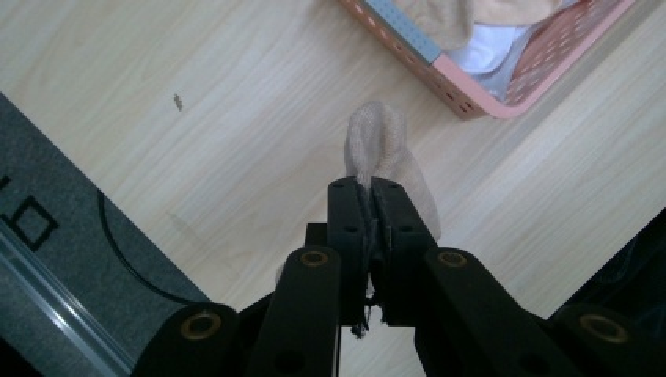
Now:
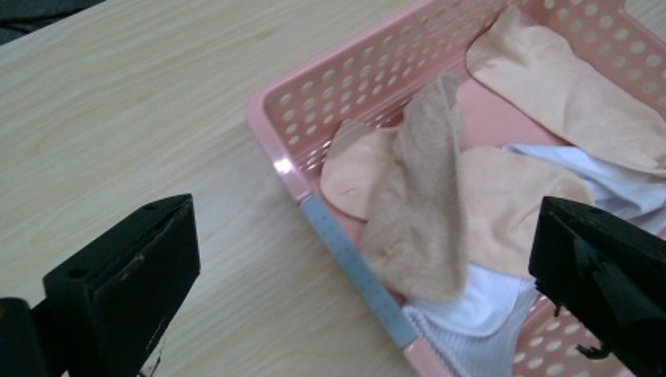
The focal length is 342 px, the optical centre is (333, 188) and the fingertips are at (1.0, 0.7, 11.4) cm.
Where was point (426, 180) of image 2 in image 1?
out of view
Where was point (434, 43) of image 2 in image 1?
out of view
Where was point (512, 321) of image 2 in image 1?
[510, 61]
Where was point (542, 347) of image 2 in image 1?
[528, 73]
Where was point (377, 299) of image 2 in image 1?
[412, 33]
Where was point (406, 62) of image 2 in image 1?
out of view
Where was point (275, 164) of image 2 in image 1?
out of view
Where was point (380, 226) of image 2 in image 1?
[406, 5]
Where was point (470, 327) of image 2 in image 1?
[479, 68]
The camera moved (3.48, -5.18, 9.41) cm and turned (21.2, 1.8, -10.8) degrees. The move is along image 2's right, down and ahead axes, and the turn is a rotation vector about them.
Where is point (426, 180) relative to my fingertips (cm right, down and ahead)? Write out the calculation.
In image 1: out of view, so can't triangulate
Depth ≈ 21.7 cm
Right of the camera = (x − centre x) × depth ÷ focal length = (426 − 333) × 21.7 ÷ 342 = 5.9 cm
Down from the camera = (y − centre y) × depth ÷ focal length = (180 − 188) × 21.7 ÷ 342 = -0.5 cm
From the fingertips = (right, down, depth) − fingertips = (5.9, -0.5, 21.7) − (1.0, 0.7, 11.4) = (4.9, -1.2, 10.3) cm
Between the fingers? no
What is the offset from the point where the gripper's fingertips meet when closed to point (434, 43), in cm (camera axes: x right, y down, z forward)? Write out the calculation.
In image 1: out of view, so can't triangulate
Depth ≈ 25.2 cm
Right of the camera = (x − centre x) × depth ÷ focal length = (434 − 333) × 25.2 ÷ 342 = 7.4 cm
Down from the camera = (y − centre y) × depth ÷ focal length = (43 − 188) × 25.2 ÷ 342 = -10.7 cm
From the fingertips = (right, down, depth) − fingertips = (7.4, -10.7, 25.2) − (1.0, 0.7, 11.4) = (6.4, -11.4, 13.8) cm
Between the fingers? no
